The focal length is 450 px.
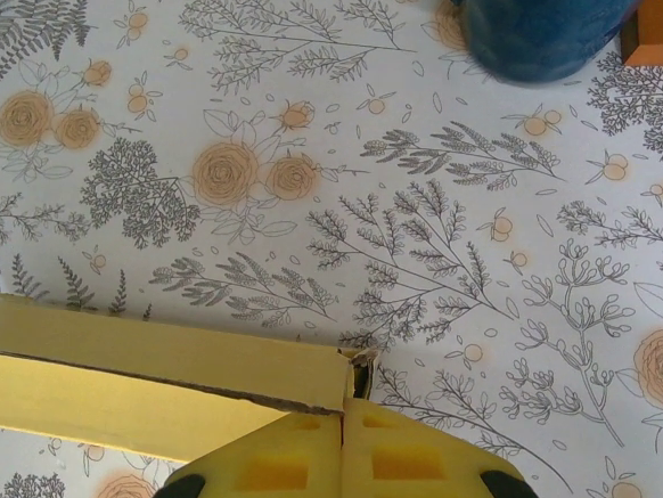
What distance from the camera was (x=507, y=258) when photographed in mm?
234

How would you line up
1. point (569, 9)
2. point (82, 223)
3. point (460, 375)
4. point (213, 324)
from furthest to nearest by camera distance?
point (82, 223), point (213, 324), point (460, 375), point (569, 9)

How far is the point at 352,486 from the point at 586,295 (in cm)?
20.9

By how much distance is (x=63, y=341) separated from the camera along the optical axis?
0.361 feet

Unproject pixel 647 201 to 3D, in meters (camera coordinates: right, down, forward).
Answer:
(0.166, -0.025, 0.230)

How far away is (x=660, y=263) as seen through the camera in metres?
0.223

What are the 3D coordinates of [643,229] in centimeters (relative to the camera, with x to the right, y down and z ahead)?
(16.2, -1.0, 22.8)

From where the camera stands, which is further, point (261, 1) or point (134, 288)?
point (261, 1)

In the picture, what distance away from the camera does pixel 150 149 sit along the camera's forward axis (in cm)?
27.6

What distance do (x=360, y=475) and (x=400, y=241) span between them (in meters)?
0.188

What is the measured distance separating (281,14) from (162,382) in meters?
0.255

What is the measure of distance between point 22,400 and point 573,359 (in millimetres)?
228

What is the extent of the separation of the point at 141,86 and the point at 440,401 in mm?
262

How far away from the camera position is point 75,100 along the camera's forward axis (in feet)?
0.954

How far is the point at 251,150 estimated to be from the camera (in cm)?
26.7

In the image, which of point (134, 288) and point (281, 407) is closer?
point (281, 407)

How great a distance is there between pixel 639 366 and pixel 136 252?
0.278 m

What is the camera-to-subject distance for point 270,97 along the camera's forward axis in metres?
0.272

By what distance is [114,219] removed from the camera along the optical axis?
0.886 ft

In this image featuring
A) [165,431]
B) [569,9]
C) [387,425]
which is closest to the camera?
[387,425]

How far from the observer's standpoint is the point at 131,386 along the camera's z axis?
104 millimetres

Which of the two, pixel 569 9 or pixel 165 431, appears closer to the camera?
pixel 165 431

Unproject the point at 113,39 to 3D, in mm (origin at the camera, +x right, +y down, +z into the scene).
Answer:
(-145, -139, 296)
